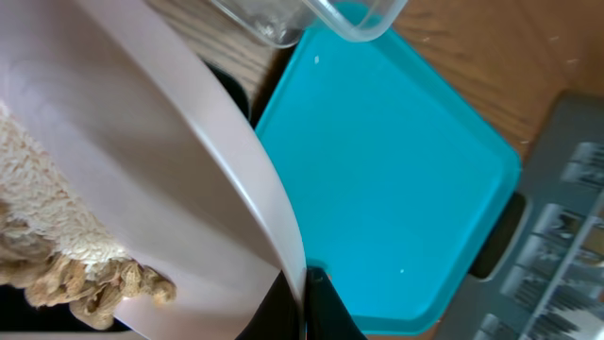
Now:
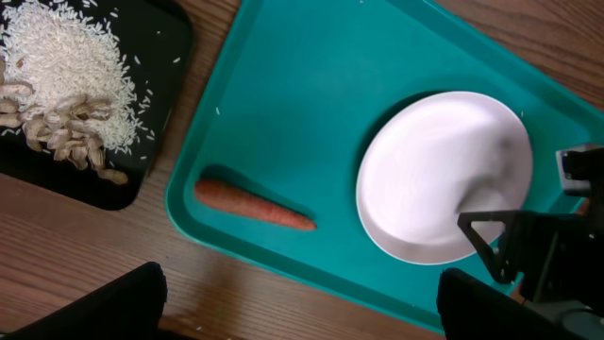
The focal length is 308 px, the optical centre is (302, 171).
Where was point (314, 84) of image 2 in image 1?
[336, 145]
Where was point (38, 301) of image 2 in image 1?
out of view
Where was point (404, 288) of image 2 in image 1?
[387, 306]
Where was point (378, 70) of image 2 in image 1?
[387, 128]
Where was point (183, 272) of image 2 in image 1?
out of view
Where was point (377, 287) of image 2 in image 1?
[368, 312]
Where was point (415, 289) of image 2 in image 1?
[394, 304]
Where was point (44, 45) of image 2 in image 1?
out of view
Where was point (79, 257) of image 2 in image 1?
out of view
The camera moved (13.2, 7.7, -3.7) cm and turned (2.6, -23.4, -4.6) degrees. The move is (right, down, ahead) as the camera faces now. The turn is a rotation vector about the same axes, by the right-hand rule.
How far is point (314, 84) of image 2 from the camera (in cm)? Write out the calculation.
In image 1: (336, 145)
Lens distortion: small
With the camera's turn undone = (336, 145) rotated by (-2.6, 23.4, 4.6) degrees = (479, 165)
Disparity in x = 479 - 314 = 165 px
Pixels from centre = 479 - 302 = 177 px
Depth = (focal length · move right - pixels from centre · move ahead) / disparity = (308 · 13.2 - 177 · (-3.7)) / 165 = (4065.6 - (-654.9)) / 165 = 4720.5 / 165 = 28.6 cm
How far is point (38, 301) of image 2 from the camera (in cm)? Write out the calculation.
In image 1: out of view, so can't triangulate
Depth by eye ≈ 33.7 cm
